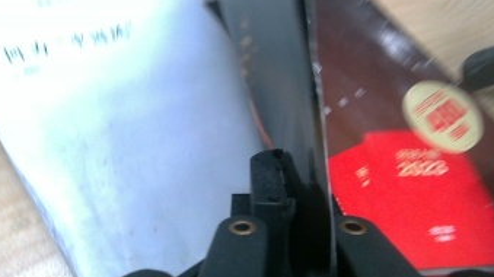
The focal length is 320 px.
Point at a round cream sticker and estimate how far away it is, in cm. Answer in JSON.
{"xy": [440, 111], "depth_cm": 17.0}
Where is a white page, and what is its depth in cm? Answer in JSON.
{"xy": [99, 64], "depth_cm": 14.4}
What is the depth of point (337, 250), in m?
0.068
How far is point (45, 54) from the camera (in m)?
0.141
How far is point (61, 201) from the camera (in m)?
0.116
